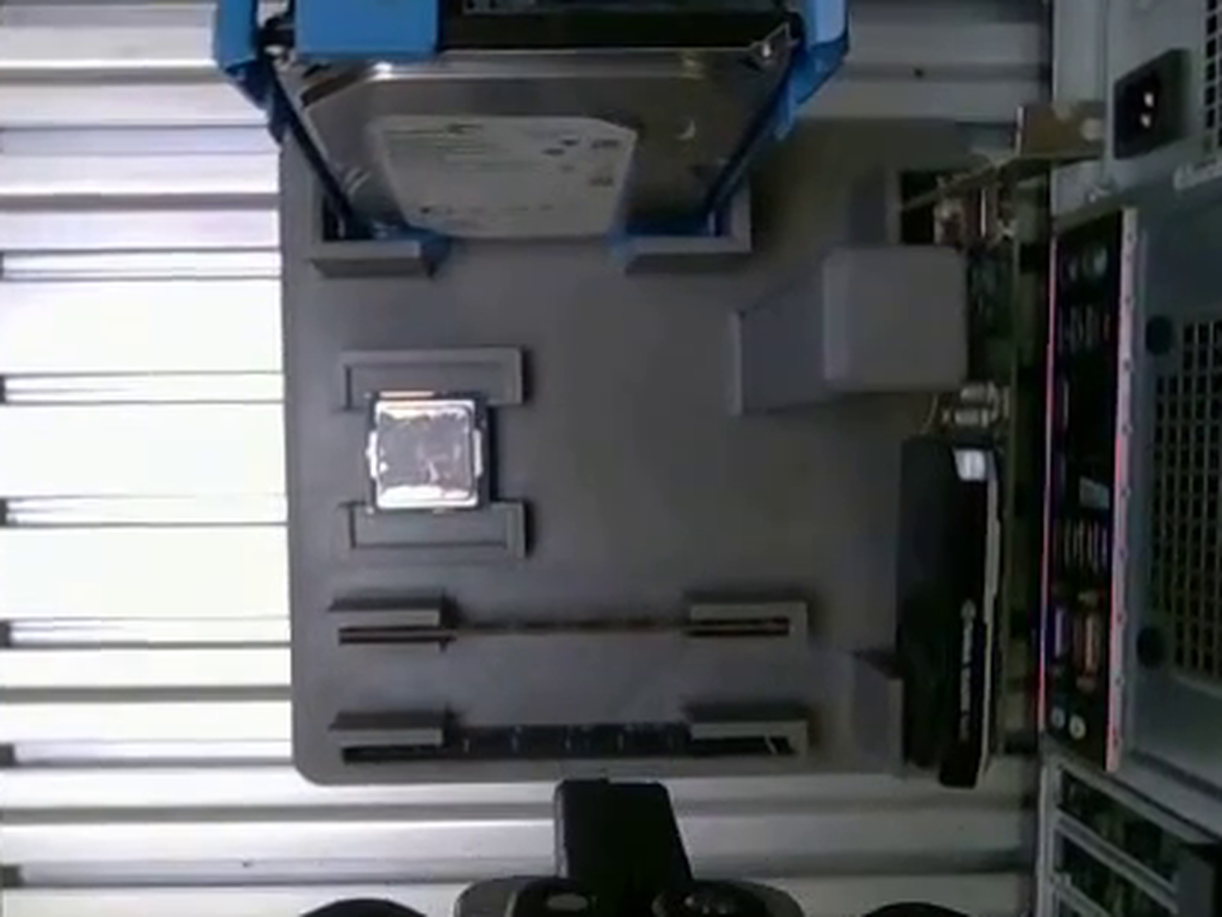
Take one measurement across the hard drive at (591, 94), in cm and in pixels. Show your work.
Actual span ≈ 11.2 cm
Opposite edges: (253, 94), (808, 94)
Span in the image = 808 - 253 = 555 px
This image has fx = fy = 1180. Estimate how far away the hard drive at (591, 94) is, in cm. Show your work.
Depth = focal length * actual span / span in the image = 1180 * 11.2 / 555 = 23.8 cm
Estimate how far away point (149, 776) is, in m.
0.378
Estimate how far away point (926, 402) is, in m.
0.365
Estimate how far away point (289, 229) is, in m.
0.364
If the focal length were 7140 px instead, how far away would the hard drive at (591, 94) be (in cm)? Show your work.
Depth = focal length * actual span / span in the image = 7140 * 11.2 / 555 = 144.1 cm
